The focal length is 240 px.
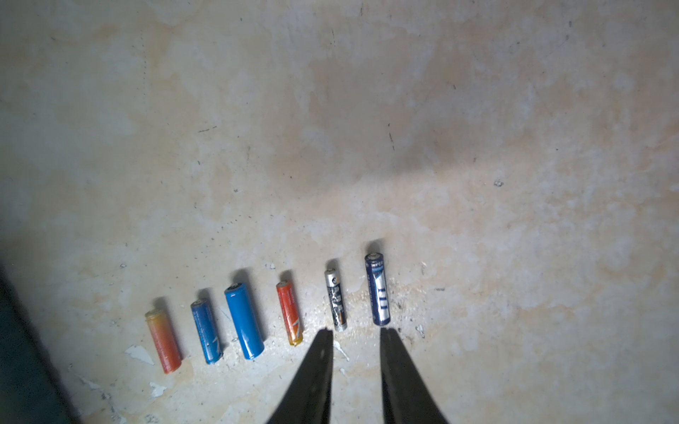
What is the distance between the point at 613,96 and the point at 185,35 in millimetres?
303

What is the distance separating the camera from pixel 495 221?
18.1cm

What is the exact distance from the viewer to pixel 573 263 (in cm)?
19.0

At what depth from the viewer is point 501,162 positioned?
6.93 inches

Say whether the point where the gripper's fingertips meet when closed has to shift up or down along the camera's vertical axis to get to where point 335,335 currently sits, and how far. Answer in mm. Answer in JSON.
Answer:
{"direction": "down", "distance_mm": 40}

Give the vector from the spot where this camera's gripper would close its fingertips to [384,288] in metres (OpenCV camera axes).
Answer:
(0.027, 0.002, 0.073)

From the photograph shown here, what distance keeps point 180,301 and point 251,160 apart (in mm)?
108

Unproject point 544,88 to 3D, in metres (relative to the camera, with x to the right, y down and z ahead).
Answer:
(0.143, -0.081, 0.172)

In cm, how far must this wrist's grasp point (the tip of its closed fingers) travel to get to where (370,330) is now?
9.8

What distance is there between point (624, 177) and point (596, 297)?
0.092 metres

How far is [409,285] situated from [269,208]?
117 mm

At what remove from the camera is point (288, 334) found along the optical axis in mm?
171

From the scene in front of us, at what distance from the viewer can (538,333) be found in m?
0.195

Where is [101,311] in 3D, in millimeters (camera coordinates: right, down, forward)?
(-173, 68, 168)

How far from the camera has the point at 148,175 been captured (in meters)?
0.159

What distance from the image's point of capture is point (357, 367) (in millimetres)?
187

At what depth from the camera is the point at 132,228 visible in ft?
0.534

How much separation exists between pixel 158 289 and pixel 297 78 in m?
0.169

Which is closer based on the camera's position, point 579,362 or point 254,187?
point 254,187

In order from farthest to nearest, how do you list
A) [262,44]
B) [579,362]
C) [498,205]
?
[579,362], [498,205], [262,44]

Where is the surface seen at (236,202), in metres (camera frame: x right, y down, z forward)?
(-0.076, -0.004, 0.166)

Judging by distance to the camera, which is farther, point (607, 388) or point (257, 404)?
point (607, 388)

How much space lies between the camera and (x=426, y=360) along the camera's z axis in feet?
0.626

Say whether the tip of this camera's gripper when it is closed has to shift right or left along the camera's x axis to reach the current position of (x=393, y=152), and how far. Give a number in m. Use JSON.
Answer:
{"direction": "right", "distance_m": 0.033}

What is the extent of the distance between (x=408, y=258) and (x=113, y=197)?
209mm

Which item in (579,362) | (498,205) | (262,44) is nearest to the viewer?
(262,44)
